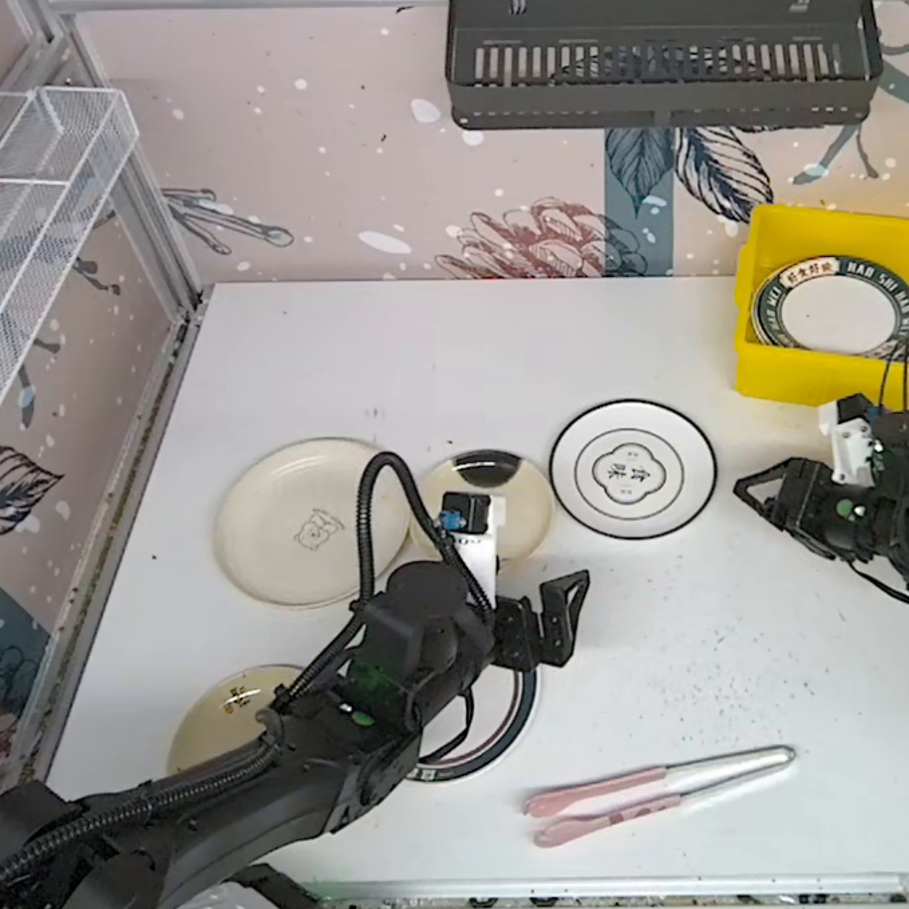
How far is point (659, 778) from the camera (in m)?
0.84
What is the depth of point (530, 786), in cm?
84.5
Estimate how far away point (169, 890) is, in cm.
47.8
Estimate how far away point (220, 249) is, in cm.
125.8
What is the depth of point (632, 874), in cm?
80.6
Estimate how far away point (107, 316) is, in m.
1.15
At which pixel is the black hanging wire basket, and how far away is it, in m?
(652, 64), 1.085 m
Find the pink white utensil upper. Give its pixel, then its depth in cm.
(541, 799), 81.9 cm
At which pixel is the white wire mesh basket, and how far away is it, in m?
(58, 146), 0.947 m
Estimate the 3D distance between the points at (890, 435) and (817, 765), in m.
0.31
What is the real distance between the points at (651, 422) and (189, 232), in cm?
64.0
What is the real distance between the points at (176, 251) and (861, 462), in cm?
88.8
